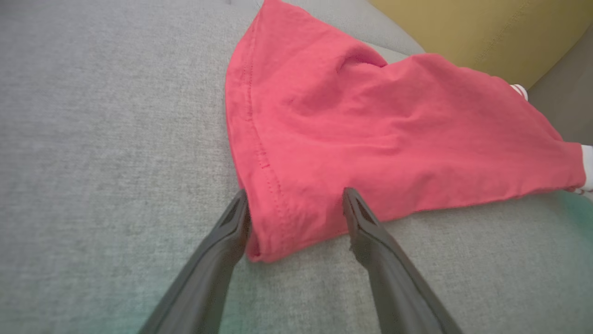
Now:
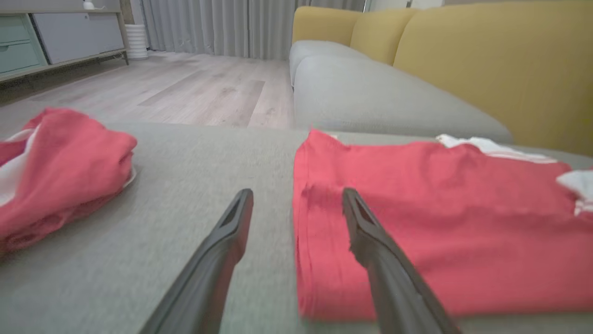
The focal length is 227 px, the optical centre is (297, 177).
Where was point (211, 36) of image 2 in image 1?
out of view
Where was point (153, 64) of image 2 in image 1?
out of view
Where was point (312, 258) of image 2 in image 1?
moved
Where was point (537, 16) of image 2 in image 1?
out of view
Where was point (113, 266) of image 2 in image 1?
out of view
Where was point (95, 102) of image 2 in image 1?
out of view
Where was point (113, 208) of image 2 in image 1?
out of view
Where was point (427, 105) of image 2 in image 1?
[364, 20]
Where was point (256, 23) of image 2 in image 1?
out of view
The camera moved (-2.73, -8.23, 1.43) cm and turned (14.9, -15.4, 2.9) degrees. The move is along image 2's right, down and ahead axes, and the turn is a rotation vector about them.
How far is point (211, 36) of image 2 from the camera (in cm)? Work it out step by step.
Same point in image 1: out of view, so can't triangulate
Depth by eye ≈ 305.4 cm
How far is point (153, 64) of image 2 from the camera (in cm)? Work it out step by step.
Same point in image 1: out of view, so can't triangulate
Depth by eye ≈ 235.1 cm
